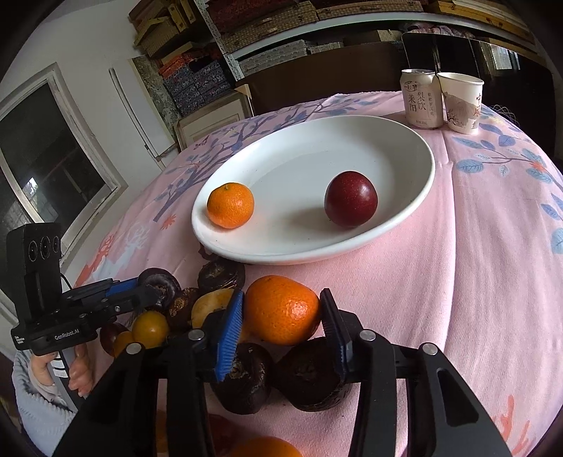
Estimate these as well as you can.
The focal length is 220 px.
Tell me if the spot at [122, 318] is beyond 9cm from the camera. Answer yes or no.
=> Yes.
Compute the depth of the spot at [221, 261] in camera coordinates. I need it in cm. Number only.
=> 17.6
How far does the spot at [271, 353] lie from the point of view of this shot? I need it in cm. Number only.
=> 12.5
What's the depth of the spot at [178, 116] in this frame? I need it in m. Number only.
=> 1.331
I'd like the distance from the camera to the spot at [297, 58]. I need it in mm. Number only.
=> 819
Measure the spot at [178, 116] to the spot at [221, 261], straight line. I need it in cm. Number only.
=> 168.3
